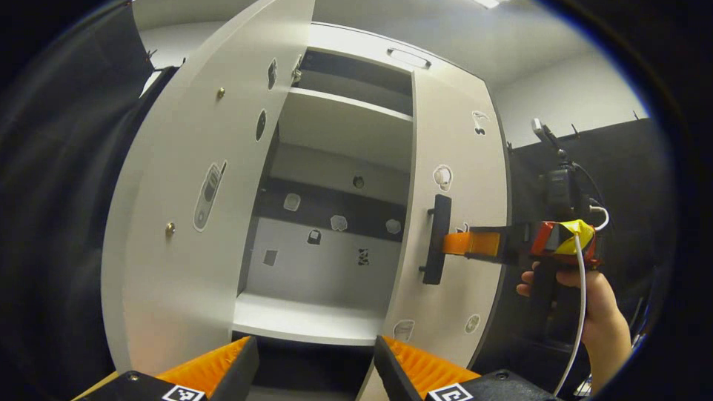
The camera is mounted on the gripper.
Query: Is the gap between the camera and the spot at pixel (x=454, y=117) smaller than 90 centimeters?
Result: yes
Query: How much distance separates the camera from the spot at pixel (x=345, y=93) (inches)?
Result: 22.7 inches
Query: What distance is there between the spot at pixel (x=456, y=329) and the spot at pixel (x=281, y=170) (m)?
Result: 0.575 meters
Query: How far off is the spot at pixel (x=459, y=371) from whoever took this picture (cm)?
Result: 8.1 centimeters
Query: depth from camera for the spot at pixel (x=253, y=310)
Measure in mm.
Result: 350 millimeters
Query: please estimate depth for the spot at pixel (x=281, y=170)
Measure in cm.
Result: 59.3 centimeters
